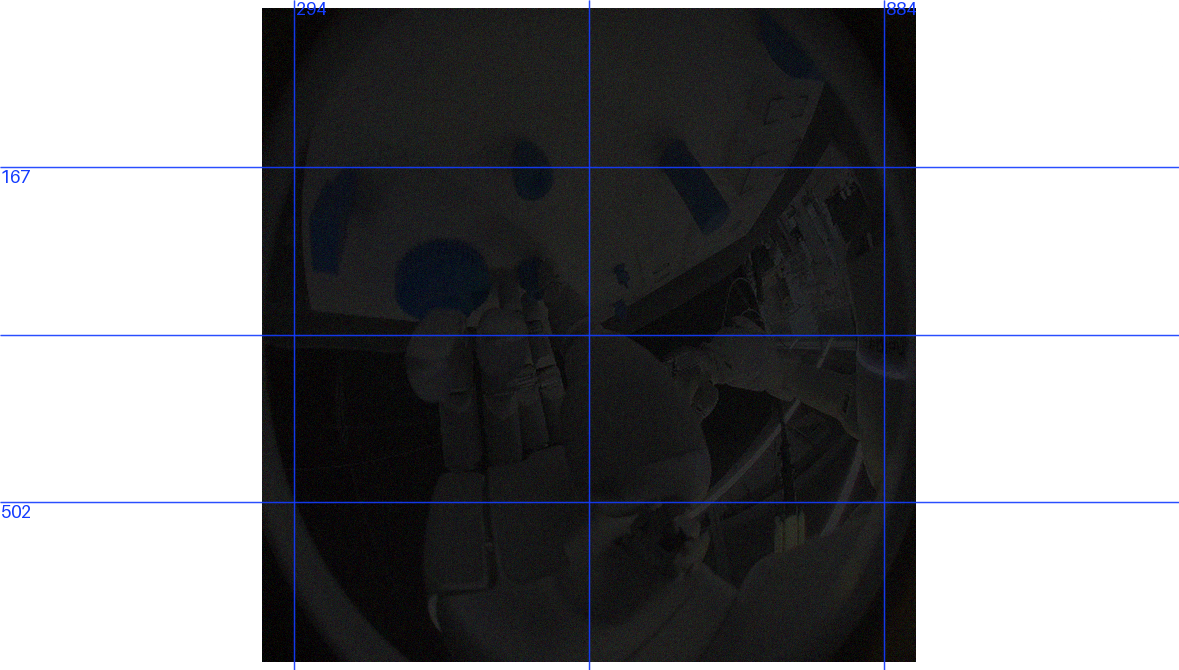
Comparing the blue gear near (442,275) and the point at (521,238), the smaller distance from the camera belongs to the blue gear near (442,275).
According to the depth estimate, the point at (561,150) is 5.8 cm from the camera.
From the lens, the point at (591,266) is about 16.3 cm away.
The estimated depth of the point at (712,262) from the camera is 31.3 cm.
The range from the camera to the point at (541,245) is 11.6 cm.
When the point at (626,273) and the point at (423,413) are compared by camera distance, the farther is the point at (423,413).
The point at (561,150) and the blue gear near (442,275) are 7.7 cm apart.
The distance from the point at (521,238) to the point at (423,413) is 68.9 cm.
